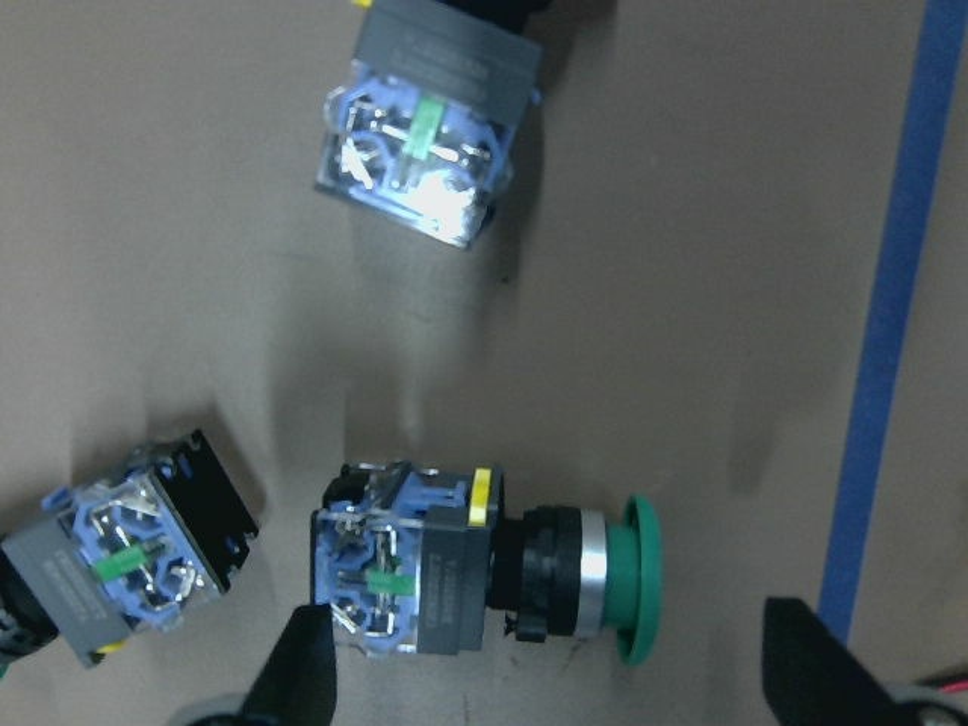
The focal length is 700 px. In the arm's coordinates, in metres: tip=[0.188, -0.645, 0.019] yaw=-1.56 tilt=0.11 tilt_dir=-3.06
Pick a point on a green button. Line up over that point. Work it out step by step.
Green button: pixel (484, 567)
Where the gripper would land: (542, 617)
Offset right in the image ≈ -0.013 m
Offset up in the image ≈ 0.013 m
Image right, in the arm's axes = (cos(yaw), sin(yaw)) = (cos(-1.56), sin(-1.56)) = (0.011, -1.000)
Image up, in the arm's axes = (-sin(yaw), cos(yaw)) = (1.000, 0.011)
Move = offset right × image right + offset up × image up = -0.013 × (0.011, -1.000) + 0.013 × (1.000, 0.011) = (0.013, 0.013) m
Target = tip + move = (0.188, -0.645) + (0.013, 0.013) = (0.201, -0.632) m
Length of the move = √(0.013² + 0.013²) = 0.018 m
Lined up before the move (within 0.02 m)? 0.018 < 0.02, so yes
